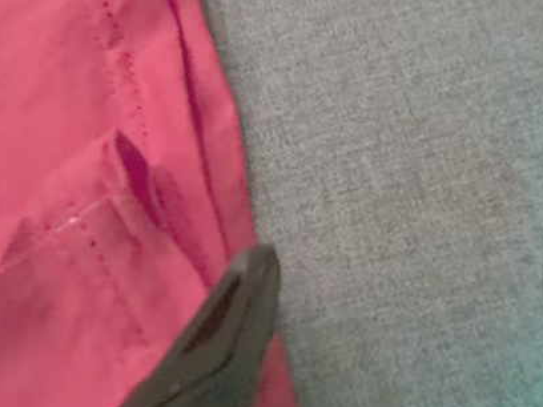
**Question:** Could you work out the distance between the spot at x=210, y=150 and the hem at pixel x=194, y=24 in inches? Just the number.
**Answer:** 1.3

**Question:** Could you work out the distance between the spot at x=185, y=385 and the spot at x=253, y=250 in inches? Just the number.
**Answer:** 1.1

**Question:** Could you work out the distance between the spot at x=471, y=220 and the spot at x=413, y=61 in inches? Just the number.
**Answer:** 1.5

**Question:** Could you work out the distance between the spot at x=375, y=302 and the spot at x=25, y=369 in inches? Just the number.
**Answer:** 2.2

**Question:** Along the viewing direction, how far away is the hem at pixel x=194, y=24 in inches? Just the number.
**Answer:** 5.7

**Question:** quick check: the spot at x=375, y=302 or the spot at x=413, y=61 closer to cam?
**Answer:** spot at x=375, y=302

**Question:** Tell me how far into the scene the spot at x=185, y=385 sits, measured from the camera. (Unit: inches) Just the number.
**Answer:** 3.2

**Question:** Depth to the spot at x=471, y=220, please. (Unit: inches) Just the number.
**Answer:** 4.4

